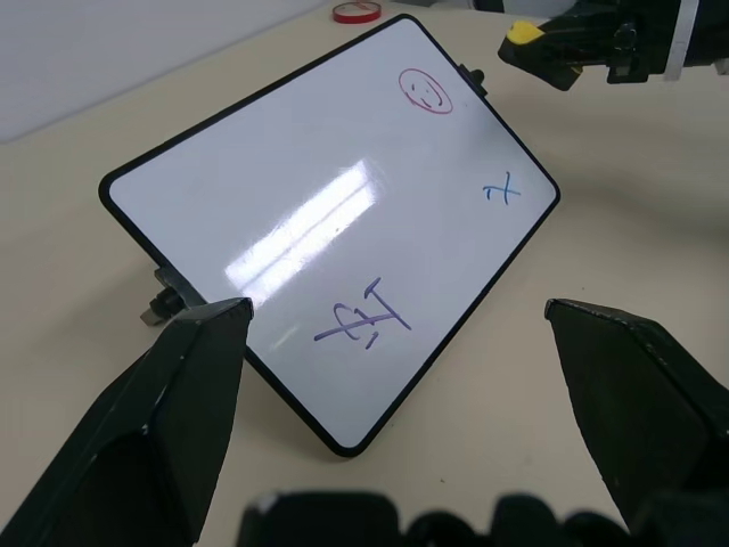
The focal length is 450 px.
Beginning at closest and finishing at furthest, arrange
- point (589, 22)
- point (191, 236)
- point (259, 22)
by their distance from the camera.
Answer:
point (191, 236) → point (589, 22) → point (259, 22)

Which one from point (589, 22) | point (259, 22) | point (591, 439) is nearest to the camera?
point (591, 439)

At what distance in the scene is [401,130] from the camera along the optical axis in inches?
13.32

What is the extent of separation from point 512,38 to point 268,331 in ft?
1.054

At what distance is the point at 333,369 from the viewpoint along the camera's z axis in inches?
10.14

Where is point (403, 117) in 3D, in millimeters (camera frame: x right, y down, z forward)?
(29, -122, 344)

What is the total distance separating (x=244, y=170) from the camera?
10.69 inches

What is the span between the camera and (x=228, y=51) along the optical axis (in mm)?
746

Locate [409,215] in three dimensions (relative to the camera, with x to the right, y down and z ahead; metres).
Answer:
(0.031, -0.043, 0.316)

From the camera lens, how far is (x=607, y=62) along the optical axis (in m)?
0.339

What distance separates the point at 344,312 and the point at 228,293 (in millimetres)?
69

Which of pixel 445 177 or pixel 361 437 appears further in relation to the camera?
pixel 445 177

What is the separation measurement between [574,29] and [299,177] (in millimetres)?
247

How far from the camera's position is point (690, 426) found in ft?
0.202

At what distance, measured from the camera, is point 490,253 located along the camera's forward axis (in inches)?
13.30

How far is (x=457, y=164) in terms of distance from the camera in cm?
35.3

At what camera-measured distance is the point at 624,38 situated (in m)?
0.310

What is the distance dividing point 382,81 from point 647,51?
7.40 inches

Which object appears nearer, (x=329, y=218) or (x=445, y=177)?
(x=329, y=218)

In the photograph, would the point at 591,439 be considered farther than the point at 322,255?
No

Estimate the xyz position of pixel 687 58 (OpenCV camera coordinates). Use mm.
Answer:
(217, -147, 299)

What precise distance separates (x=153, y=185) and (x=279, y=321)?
0.336ft

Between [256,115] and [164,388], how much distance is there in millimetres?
258
